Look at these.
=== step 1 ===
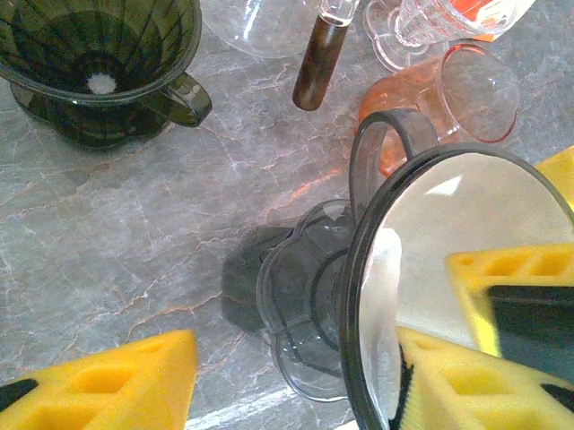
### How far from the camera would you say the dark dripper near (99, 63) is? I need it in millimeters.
Its depth is about 228 millimetres.

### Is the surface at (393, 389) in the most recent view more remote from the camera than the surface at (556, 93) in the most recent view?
no

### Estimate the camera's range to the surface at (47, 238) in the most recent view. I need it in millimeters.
That's 209 millimetres.

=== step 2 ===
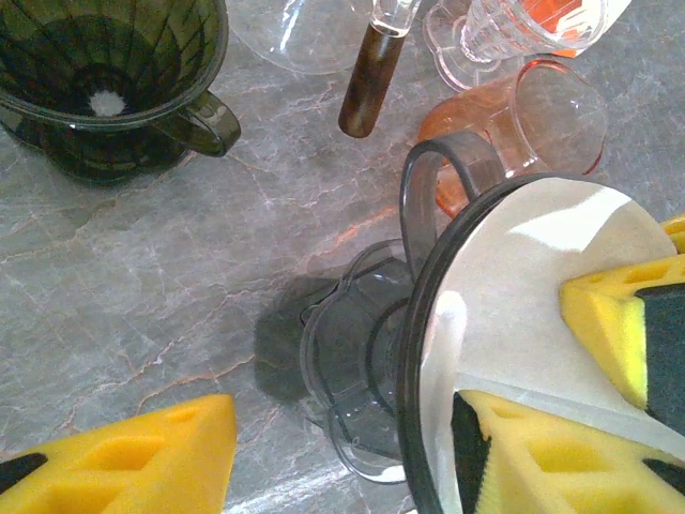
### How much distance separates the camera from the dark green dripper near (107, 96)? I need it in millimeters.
Around 231 millimetres.

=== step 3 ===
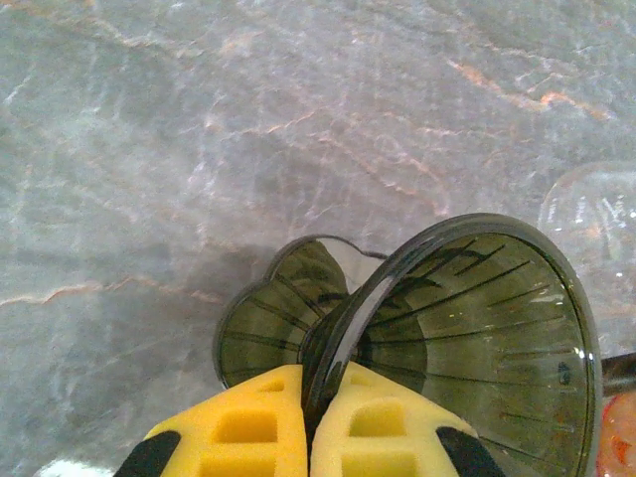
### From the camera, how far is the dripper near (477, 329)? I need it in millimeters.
I'd say 134 millimetres.

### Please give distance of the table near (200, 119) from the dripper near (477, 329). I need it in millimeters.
Close to 154 millimetres.

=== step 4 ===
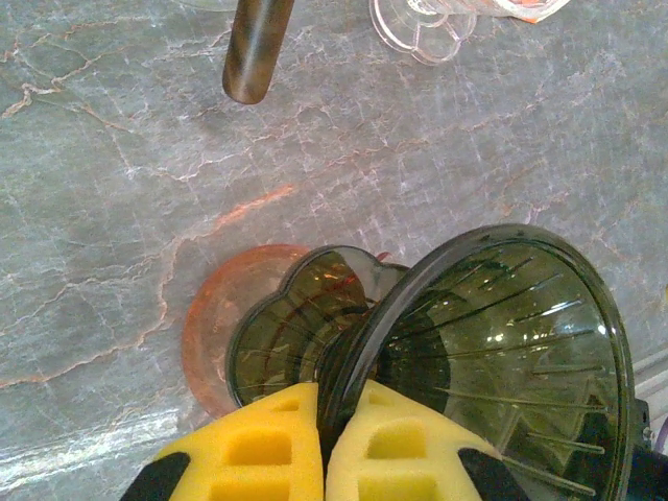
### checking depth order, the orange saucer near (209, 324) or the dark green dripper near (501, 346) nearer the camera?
Pretty sure it's the dark green dripper.

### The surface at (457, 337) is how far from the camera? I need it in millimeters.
137 millimetres.

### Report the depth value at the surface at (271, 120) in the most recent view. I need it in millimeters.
About 239 millimetres from the camera.

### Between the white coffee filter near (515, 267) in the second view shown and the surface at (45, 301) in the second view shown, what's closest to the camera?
The white coffee filter near (515, 267) in the second view shown is nearer the lens.

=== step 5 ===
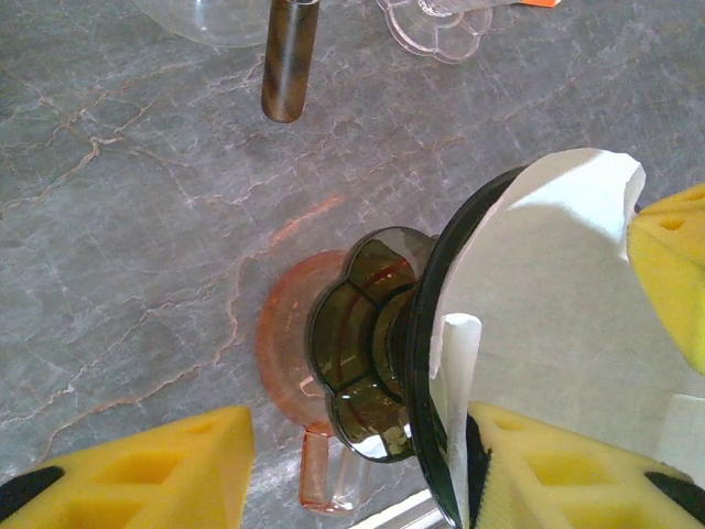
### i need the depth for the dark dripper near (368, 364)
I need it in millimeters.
That's 164 millimetres.

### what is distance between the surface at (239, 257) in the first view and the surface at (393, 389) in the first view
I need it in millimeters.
Close to 177 millimetres.

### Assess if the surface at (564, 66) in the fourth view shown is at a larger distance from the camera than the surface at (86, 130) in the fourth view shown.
yes

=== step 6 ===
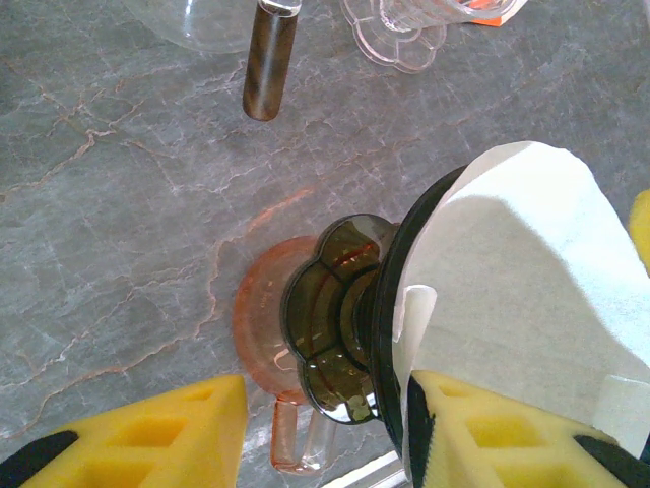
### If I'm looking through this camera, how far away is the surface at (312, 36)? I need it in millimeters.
Maybe 294 millimetres.

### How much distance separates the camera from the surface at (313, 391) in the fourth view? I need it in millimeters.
84 millimetres or so.

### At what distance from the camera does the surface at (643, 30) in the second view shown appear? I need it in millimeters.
It's roughly 466 millimetres from the lens.

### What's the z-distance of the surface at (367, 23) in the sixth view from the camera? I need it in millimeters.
That's 314 millimetres.

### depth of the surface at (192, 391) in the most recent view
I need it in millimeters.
81 millimetres or so.

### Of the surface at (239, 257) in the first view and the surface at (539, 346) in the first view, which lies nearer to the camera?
I'd say the surface at (539, 346) in the first view.

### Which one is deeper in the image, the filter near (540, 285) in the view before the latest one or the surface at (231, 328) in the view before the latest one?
I'd go with the surface at (231, 328) in the view before the latest one.

